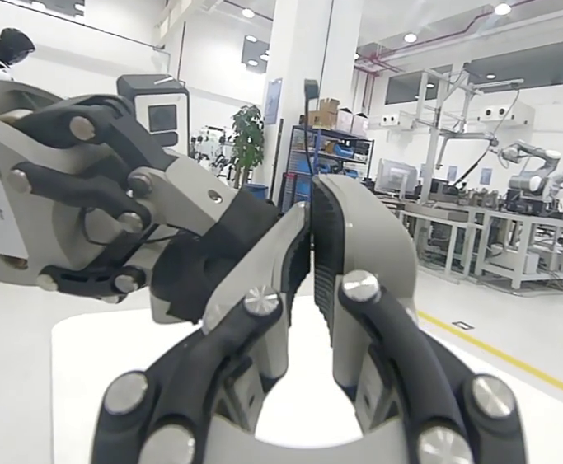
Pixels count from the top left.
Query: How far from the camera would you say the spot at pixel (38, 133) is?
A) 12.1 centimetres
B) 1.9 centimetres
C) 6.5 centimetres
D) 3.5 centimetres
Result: A) 12.1 centimetres
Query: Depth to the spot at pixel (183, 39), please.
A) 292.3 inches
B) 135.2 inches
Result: A) 292.3 inches
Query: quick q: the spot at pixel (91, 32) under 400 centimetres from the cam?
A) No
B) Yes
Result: A) No
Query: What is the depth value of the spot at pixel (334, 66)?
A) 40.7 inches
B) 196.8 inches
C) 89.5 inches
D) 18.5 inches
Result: B) 196.8 inches
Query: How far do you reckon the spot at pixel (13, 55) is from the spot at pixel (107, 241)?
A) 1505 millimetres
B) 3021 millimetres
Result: B) 3021 millimetres
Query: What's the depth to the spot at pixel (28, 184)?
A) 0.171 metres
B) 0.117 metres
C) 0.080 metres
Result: B) 0.117 metres
